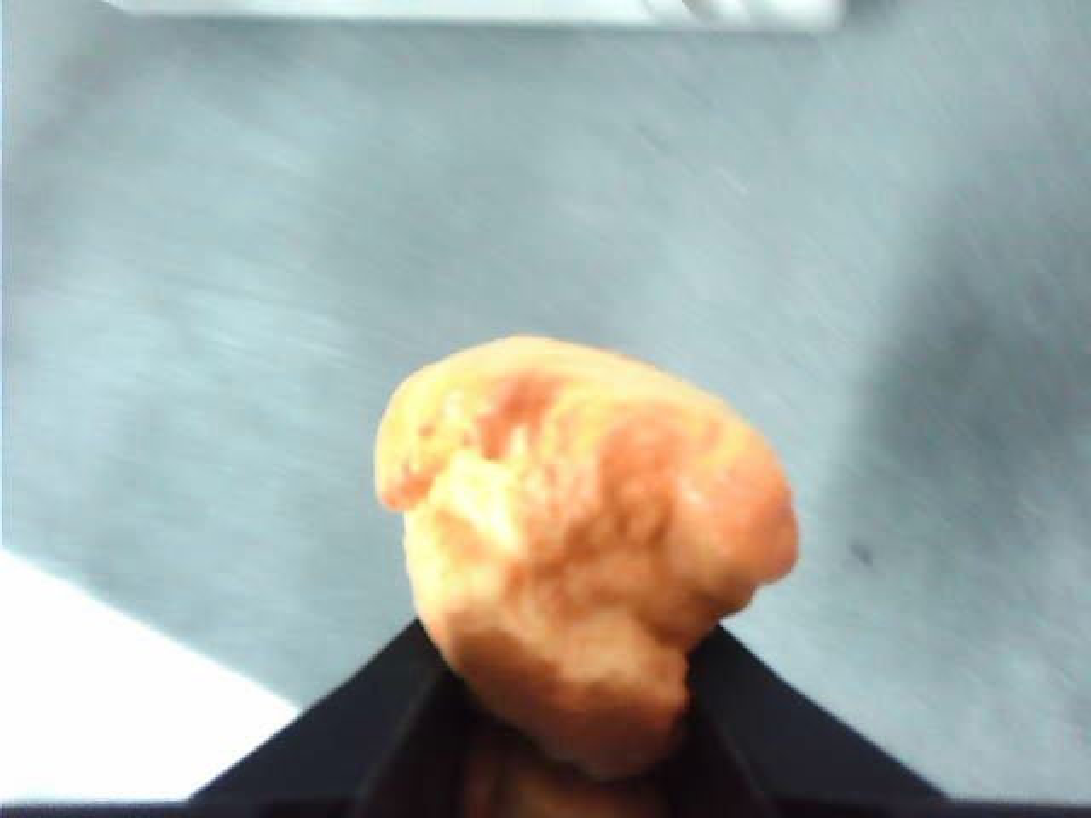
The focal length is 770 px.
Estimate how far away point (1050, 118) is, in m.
0.239
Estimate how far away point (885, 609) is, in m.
0.239
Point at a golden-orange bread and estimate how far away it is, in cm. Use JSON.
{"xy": [580, 530], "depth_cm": 7.8}
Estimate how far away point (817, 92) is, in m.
0.269
